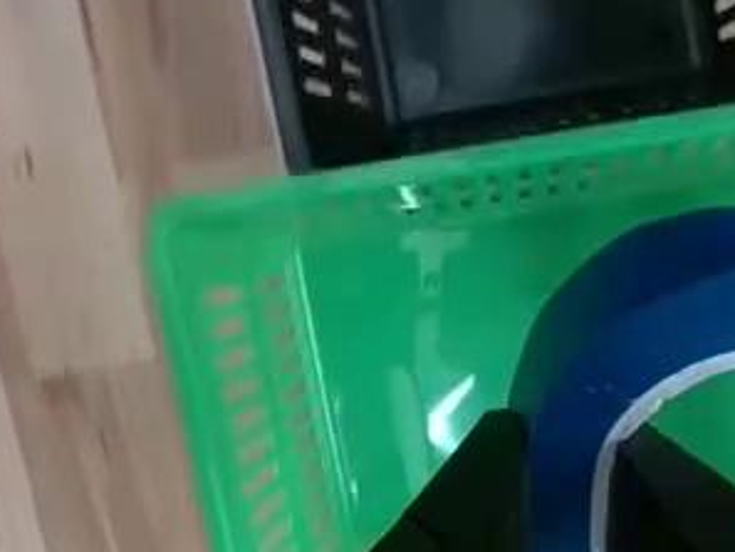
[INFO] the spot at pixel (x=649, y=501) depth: 2.9 inches
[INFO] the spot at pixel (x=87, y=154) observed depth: 8.9 inches
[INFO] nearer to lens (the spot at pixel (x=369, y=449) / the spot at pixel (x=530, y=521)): the spot at pixel (x=530, y=521)
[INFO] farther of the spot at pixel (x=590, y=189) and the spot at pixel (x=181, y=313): the spot at pixel (x=590, y=189)
